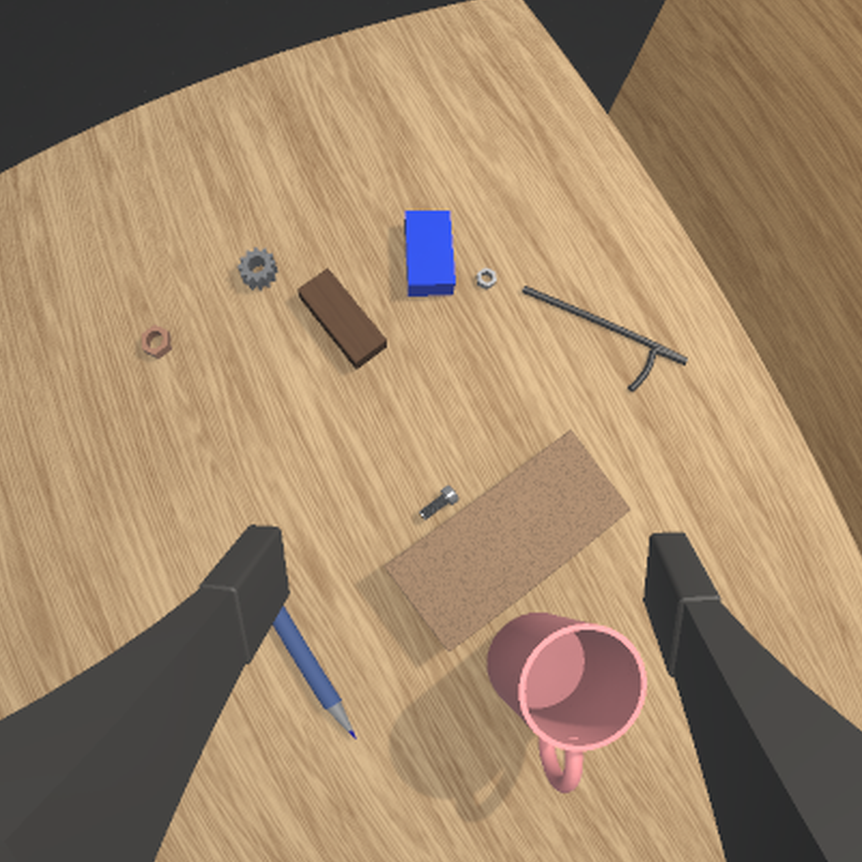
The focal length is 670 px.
**to point at the block @ column 342, row 319 how must the gripper move in left right and up down
Reply in plain English.**
3.9 inches to the left and 0.8 inches up should do it.

**Distance of the point at column 570, row 396 from the gripper fingertips? Reply in plain English.**
Roughly 12.7 inches.

**How far forward is the bolt, measured from the fingertips along where the gripper points? Reply in plain English.**
Around 10.1 inches to go.

